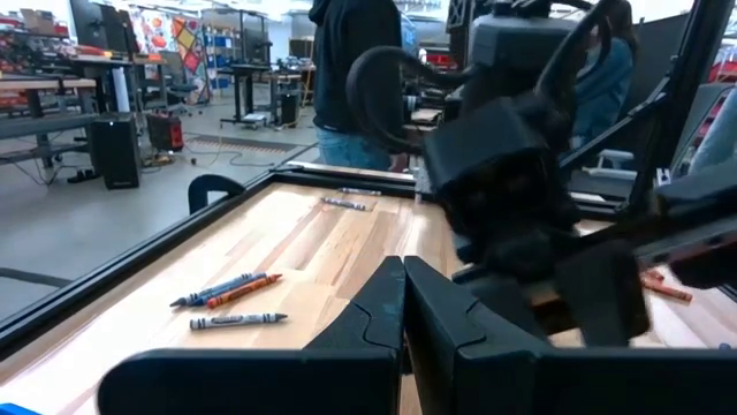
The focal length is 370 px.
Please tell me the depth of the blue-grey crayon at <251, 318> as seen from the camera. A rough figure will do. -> approx. 37 centimeters
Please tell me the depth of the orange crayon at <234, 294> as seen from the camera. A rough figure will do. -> approx. 41 centimeters
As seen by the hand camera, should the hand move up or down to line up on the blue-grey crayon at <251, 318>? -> down
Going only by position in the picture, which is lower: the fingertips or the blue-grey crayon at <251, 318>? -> the blue-grey crayon at <251, 318>
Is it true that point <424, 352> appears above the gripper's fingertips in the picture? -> no
